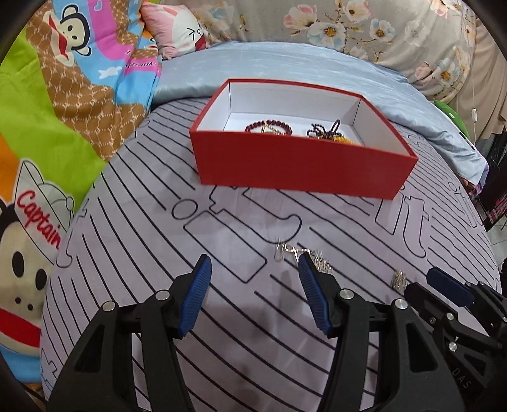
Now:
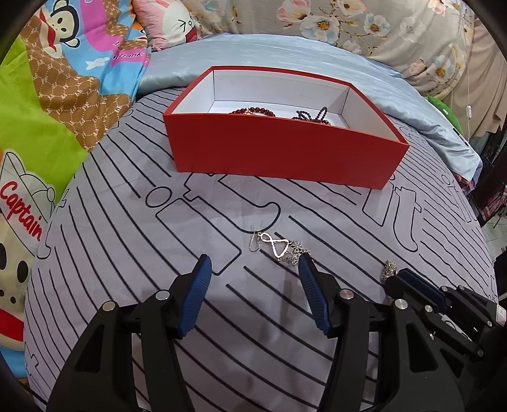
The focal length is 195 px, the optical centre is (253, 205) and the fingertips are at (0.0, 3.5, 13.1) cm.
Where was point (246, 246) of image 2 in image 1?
[272, 256]
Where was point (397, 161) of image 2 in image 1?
[406, 173]
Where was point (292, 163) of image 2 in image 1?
[310, 177]
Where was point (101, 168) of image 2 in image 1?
[122, 179]
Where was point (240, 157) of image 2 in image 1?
[263, 172]
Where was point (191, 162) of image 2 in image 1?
[215, 176]
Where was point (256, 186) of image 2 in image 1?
[278, 199]
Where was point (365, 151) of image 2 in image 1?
[377, 165]
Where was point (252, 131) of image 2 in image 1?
[275, 148]
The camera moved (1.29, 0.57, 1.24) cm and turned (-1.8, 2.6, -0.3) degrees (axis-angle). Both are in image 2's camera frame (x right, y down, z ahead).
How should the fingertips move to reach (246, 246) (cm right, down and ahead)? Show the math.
Match in image 1: (272, 256)
Lens distortion: small
Without the rotation = (272, 256) rotated by (1.8, -2.6, 0.3) degrees = (263, 249)
Parallax in x = 263 − 246 = 17 px
Pixels from centre = 263 − 253 = 10 px
Depth = (focal length × move right − pixels from centre × move ahead) / parallax = (195 × 1.29 − 10 × 1.24) / 17 = (251.55 − 12.4) / 17 = 239.15 / 17 = 14.1 cm
Right of the camera = (x − centre x) × depth / focal length = (246 − 253) × 14.1 / 195 = -0.5 cm
Down from the camera = (y − centre y) × depth / focal length = (246 − 205) × 14.1 / 195 = 3.0 cm
Offset = (right, down, depth) − fingertips = (-0.5, 3.0, 14.1) − (0.0, 3.5, 13.1) = (-0.5, -0.5, 1.0) cm
Would the fingertips close on that exact spot? maybe
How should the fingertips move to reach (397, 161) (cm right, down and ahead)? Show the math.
Match in image 1: (406, 173)
Lens distortion: too large to triangulate
Depth ≈ 15.3 cm
Right of the camera ≈ 14.4 cm
Down from the camera ≈ -4.4 cm
Offset = (right, down, depth) − fingertips = (14.4, -4.4, 15.3) − (0.0, 3.5, 13.1) = (14.4, -7.9, 2.2) cm
Would the fingertips close on that exact spot? no
